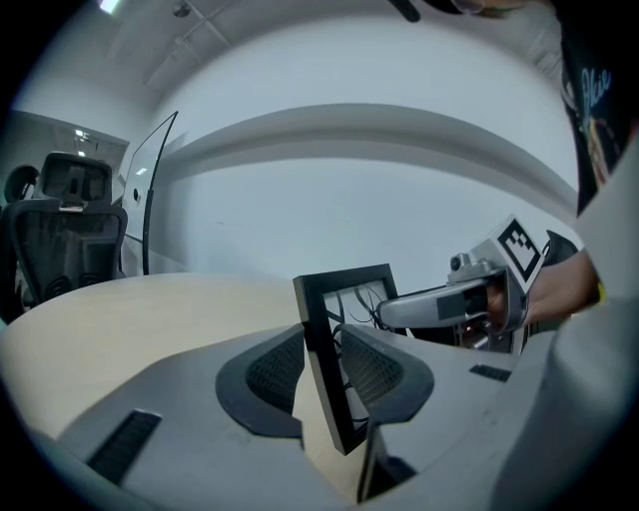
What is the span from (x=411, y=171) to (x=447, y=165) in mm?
169

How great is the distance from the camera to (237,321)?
31.0 centimetres

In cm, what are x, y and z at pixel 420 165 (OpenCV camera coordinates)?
(40.2, -36.2, 48.8)

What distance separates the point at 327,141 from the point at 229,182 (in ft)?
1.924

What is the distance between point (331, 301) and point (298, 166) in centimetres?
68.9

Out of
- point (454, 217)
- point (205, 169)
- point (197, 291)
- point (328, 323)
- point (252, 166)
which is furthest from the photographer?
point (205, 169)

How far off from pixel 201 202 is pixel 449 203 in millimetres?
1345

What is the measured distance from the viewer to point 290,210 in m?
0.648

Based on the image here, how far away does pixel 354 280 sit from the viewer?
0.126 m

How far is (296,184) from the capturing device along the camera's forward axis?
0.634 meters

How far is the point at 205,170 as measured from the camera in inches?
31.31

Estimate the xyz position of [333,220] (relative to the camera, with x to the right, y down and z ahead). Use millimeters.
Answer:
(53, -142, 599)

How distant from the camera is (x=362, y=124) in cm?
49.9

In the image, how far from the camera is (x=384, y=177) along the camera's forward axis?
53.3cm

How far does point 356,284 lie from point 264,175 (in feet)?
2.502

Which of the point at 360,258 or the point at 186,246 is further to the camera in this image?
the point at 186,246

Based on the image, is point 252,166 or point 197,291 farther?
point 252,166

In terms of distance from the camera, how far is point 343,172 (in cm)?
57.4

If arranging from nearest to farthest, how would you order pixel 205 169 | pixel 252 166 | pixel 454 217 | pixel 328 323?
pixel 328 323 < pixel 454 217 < pixel 252 166 < pixel 205 169

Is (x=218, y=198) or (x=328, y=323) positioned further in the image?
(x=218, y=198)

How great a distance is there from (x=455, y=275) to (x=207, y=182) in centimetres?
121.9

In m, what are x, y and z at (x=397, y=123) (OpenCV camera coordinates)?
(0.303, -0.521, 0.442)

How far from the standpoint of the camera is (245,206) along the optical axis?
712 mm
